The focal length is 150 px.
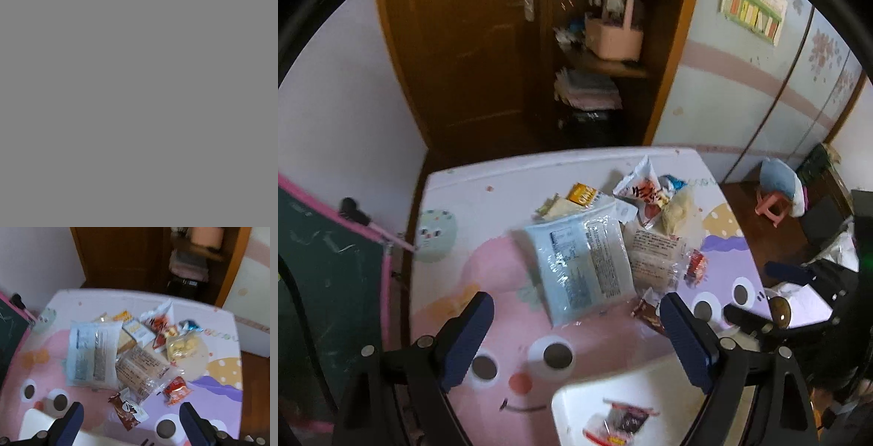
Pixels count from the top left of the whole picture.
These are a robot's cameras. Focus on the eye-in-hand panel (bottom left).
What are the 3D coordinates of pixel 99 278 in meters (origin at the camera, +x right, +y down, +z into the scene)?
(-0.386, -0.676, 1.588)

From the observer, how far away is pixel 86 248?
1.279 m

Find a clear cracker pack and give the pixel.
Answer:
(140, 371)

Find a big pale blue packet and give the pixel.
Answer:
[93, 355]

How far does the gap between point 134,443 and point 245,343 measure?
116.4 cm

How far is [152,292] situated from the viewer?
145.1cm

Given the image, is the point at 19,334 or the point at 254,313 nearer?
the point at 19,334

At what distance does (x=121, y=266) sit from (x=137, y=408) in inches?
57.00

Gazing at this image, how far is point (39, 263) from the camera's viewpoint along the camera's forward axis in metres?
0.884

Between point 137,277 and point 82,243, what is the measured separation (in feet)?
2.212

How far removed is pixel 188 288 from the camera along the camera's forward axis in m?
1.002

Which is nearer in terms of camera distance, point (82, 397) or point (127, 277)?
point (82, 397)

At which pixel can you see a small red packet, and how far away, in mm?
(177,391), 263 mm

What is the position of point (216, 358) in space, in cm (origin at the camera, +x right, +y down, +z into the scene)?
(20.3, 4.6, 33.0)

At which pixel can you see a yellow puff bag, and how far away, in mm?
(181,346), 308 mm

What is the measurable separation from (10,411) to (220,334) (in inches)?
24.70

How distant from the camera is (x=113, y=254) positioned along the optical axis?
1309mm

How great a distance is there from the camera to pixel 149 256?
127.4 cm

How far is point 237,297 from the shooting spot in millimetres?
706

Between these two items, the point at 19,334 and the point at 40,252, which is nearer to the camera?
the point at 19,334

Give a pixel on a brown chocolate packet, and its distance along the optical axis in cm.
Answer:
[128,411], 26.7 cm

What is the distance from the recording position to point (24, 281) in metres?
0.796
